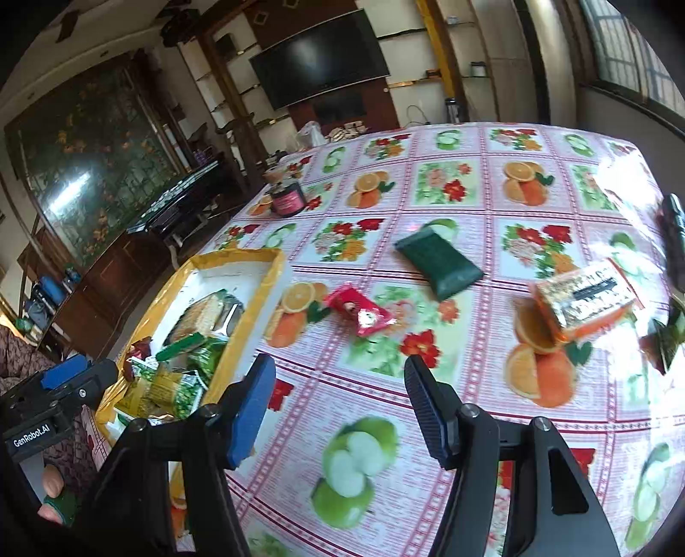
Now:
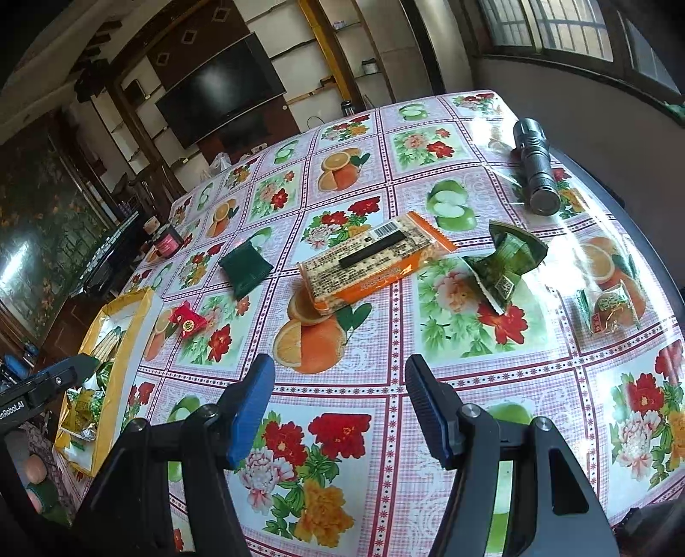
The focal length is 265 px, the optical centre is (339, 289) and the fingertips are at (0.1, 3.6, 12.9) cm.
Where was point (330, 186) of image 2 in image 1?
[517, 197]
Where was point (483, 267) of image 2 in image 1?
[666, 333]
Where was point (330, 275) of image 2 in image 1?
[570, 307]
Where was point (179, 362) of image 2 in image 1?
[346, 365]
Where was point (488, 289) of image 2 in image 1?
[663, 352]
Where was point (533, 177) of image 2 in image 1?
[681, 258]
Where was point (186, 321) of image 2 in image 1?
[362, 311]
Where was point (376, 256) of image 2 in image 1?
[601, 298]
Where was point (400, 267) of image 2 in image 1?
[615, 314]
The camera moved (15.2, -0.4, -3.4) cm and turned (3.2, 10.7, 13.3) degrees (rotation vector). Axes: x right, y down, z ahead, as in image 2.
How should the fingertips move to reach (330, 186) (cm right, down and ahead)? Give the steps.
In image 1: (517, 197)
Lens distortion: too large to triangulate
Depth ≈ 33.4 cm
Right of the camera ≈ -1.2 cm
Down from the camera ≈ -13.8 cm
From the fingertips = (right, down, depth) - fingertips = (-1.2, -13.8, 33.4) - (0.1, 3.6, 12.9) = (-1.3, -17.4, 20.5) cm
Between the fingers? no
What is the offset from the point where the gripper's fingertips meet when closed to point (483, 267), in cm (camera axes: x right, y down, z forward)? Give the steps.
In image 1: (666, 333)
Lens distortion: too large to triangulate
Depth ≈ 15.8 cm
Right of the camera ≈ 9.6 cm
Down from the camera ≈ -1.5 cm
From the fingertips = (right, down, depth) - fingertips = (9.6, -1.5, 15.8) - (0.1, 3.6, 12.9) = (9.5, -5.1, 2.9) cm
Between the fingers? no
